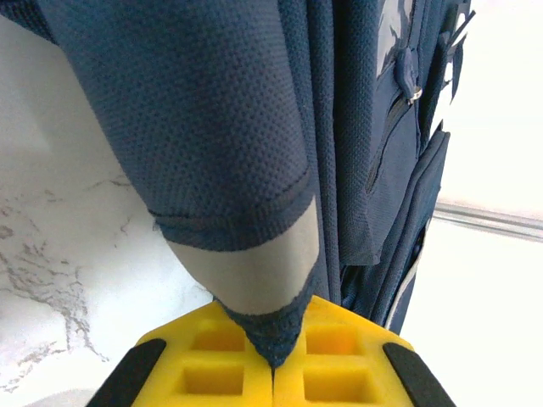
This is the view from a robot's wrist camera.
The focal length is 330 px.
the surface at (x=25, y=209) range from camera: 10.3 cm
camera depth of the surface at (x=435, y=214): 77.5 cm
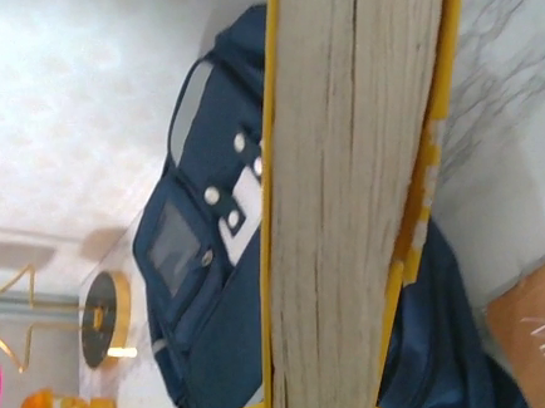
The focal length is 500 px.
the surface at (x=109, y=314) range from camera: 75.2 cm
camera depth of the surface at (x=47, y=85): 54.5 cm
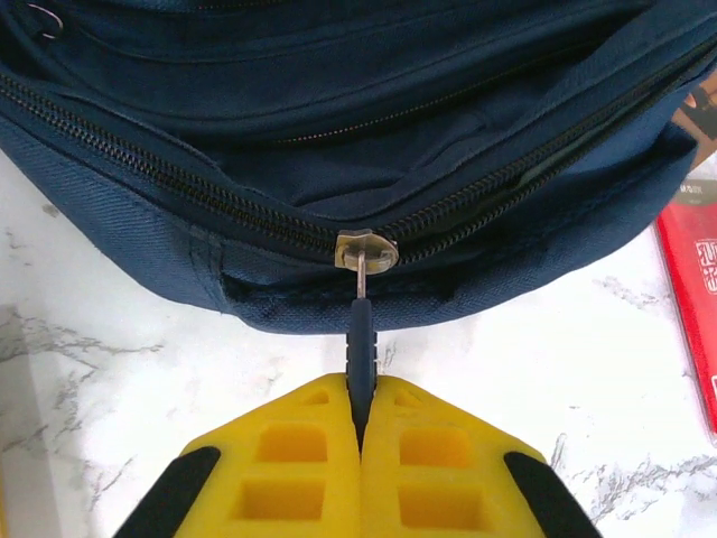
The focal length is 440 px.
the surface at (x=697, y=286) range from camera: 27.1 cm
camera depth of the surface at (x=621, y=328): 24.7 cm
